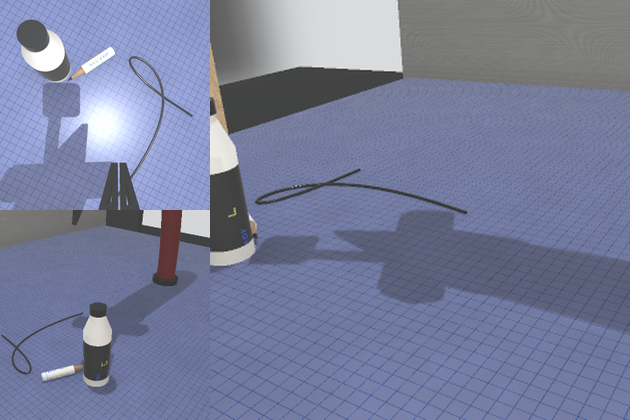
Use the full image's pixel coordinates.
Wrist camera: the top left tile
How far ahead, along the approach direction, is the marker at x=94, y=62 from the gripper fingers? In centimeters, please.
The marker at x=94, y=62: 27.1cm.
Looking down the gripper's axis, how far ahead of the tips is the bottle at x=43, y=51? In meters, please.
I'd say 0.149m.
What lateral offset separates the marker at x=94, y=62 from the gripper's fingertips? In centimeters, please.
4.0cm to the left, roughly.
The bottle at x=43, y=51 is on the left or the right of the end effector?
Should be left.
